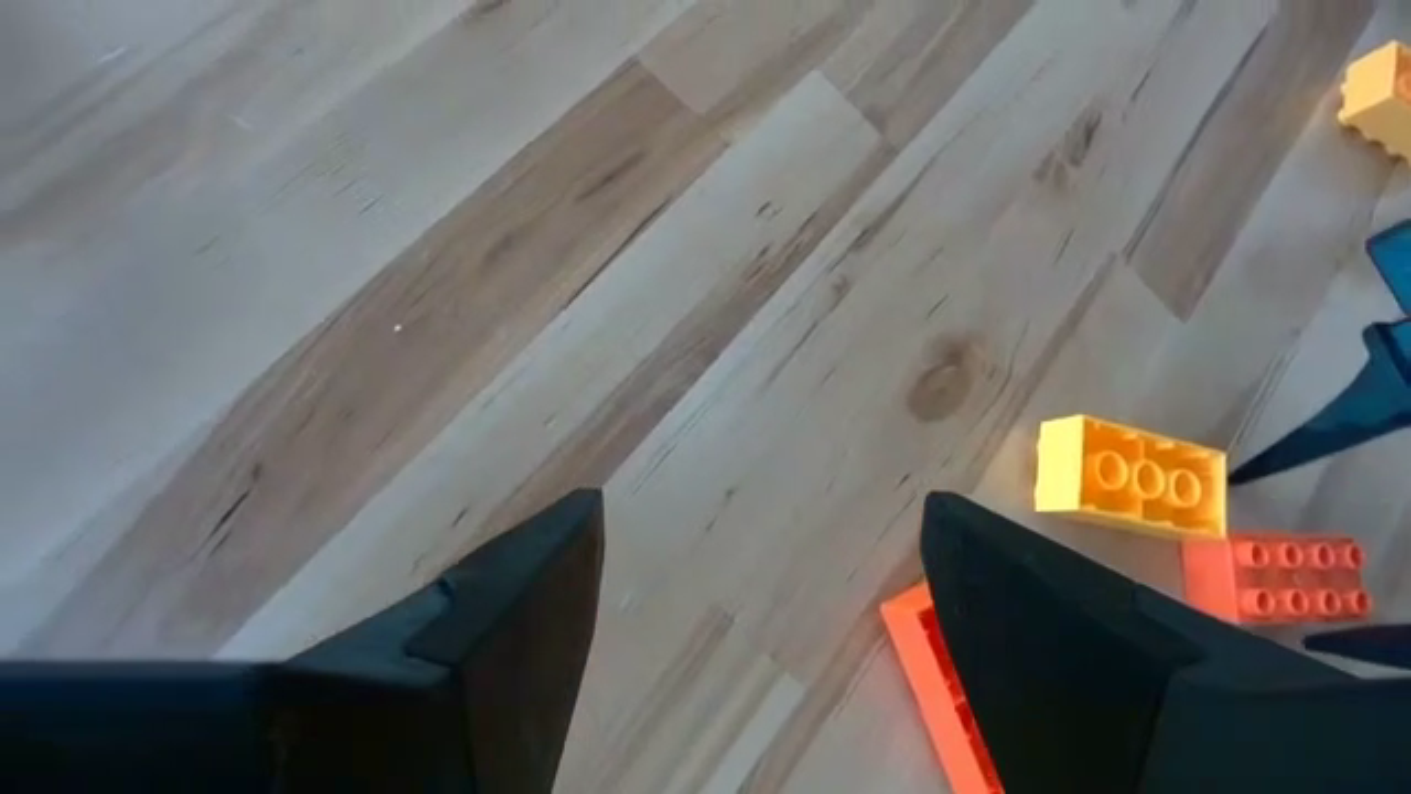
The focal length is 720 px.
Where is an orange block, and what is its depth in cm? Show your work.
Pixel: (1262, 576)
Endpoints: (1185, 578), (1361, 578)
Apparent size = 1361 - 1185 = 176 px
Actual size: about 6.4 cm
Depth = focal length * actual size / apparent size = 720 * 6.4 / 176 = 26.2 cm
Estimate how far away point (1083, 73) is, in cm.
29.4
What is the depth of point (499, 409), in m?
0.205
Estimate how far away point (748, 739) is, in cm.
21.0
